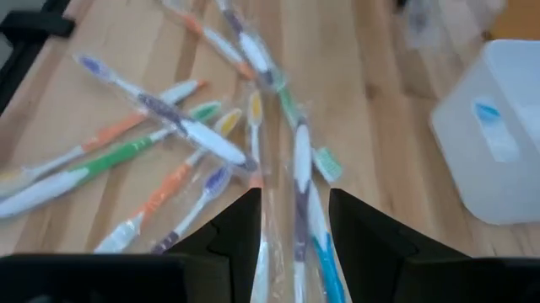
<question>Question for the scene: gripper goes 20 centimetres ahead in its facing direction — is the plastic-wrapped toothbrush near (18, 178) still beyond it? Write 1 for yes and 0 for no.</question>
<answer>0</answer>
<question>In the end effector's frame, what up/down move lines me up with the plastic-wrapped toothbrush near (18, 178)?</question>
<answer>The up/down move of the end effector in its own frame that lines it up with the plastic-wrapped toothbrush near (18, 178) is 2.9 centimetres down.</answer>
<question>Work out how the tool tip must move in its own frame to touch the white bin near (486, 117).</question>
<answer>You'd move 15.7 centimetres right, 0.8 centimetres up and 11.1 centimetres forward.</answer>
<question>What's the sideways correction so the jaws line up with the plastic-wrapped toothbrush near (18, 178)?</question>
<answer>19.0 centimetres left, roughly.</answer>
